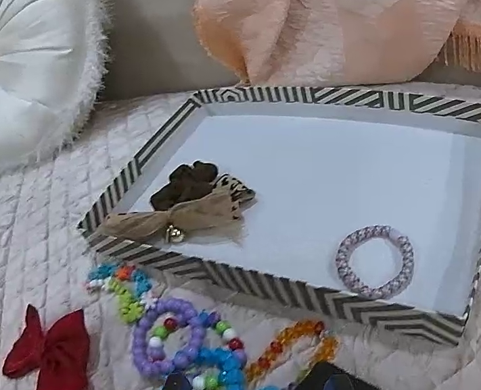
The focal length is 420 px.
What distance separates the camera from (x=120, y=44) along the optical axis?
63.9cm

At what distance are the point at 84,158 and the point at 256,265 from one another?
0.351 meters

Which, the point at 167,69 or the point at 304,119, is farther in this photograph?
the point at 167,69

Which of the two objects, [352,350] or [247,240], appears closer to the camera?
[352,350]

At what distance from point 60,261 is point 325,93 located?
0.318m

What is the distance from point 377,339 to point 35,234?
1.308 feet

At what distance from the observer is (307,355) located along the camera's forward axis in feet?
0.804

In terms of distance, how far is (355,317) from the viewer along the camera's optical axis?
0.801ft

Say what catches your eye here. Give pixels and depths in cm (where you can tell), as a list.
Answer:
- round white cushion (25, 66): 53.0 cm
- orange bead strand (293, 335)
- lilac hair ring (376, 254)
- brown scrunchie (182, 187): 37.9 cm
- striped tray (288, 293): 26.1 cm
- red bow (54, 353): 27.9 cm

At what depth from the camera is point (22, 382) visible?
0.292 meters

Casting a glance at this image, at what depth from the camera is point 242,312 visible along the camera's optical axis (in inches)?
11.16

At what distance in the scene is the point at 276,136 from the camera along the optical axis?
42.9cm

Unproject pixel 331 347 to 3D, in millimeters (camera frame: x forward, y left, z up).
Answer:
(239, -56, -92)

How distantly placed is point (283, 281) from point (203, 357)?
7.1 cm

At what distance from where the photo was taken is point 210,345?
0.892 ft

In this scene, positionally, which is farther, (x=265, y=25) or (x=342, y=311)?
(x=265, y=25)

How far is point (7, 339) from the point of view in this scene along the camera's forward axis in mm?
339

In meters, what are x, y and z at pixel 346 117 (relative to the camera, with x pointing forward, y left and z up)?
(0.414, -0.107, 0.082)
